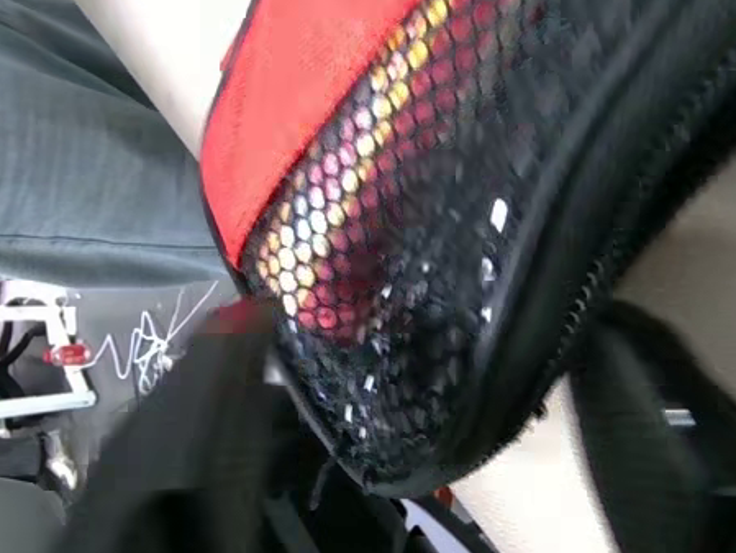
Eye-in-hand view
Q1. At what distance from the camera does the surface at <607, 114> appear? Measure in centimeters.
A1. That's 7.0 cm.

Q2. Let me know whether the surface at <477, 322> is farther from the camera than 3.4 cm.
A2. Yep.

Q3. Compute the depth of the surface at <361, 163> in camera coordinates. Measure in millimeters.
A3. Roughly 103 mm from the viewpoint.

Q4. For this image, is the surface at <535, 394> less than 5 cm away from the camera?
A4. Nope.

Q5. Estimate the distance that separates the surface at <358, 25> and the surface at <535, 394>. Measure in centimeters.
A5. It comes to 6.2 cm.

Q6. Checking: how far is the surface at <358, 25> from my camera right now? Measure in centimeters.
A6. Its depth is about 10.1 cm.

